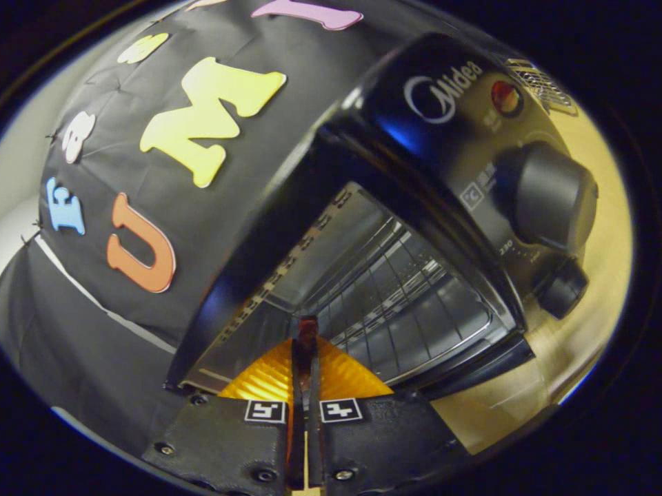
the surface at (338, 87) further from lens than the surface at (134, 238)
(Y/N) N
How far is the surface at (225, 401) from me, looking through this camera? Somewhere near 5.6 centimeters.
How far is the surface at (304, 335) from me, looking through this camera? Estimated at 12.9 centimeters.
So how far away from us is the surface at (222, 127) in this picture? Depth: 37.8 centimeters.
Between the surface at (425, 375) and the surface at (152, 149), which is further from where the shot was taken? The surface at (152, 149) sits farther back.
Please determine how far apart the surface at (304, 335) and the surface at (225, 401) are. 7.7 centimeters
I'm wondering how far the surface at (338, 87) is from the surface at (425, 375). It's about 55.0 centimeters.
